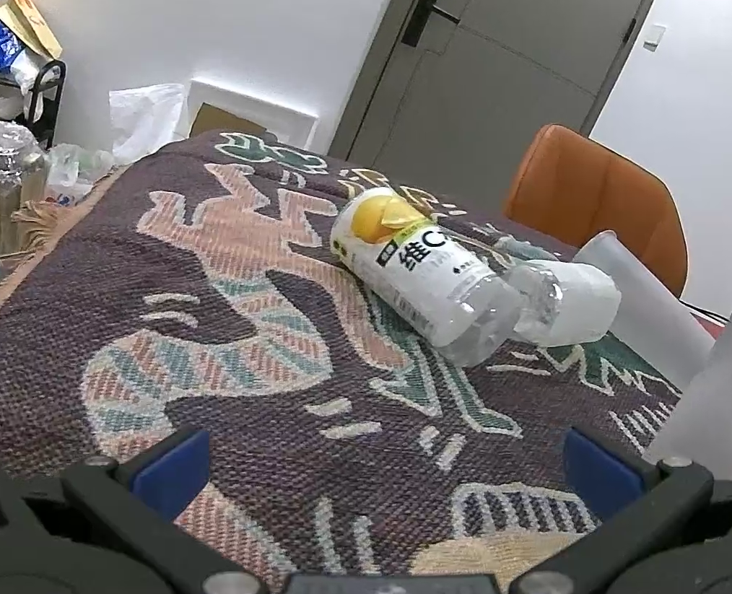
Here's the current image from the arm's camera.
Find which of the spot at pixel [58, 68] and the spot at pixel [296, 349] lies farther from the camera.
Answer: The spot at pixel [58, 68]
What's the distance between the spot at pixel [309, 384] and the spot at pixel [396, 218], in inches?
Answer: ~5.2 inches
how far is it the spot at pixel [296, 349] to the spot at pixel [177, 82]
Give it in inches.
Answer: ~64.7 inches
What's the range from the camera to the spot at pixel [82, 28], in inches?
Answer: ~57.7 inches
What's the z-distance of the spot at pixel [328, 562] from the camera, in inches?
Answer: ~6.9 inches
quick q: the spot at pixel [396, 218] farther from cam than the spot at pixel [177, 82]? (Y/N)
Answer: N
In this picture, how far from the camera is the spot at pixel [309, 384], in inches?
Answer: ~10.3 inches
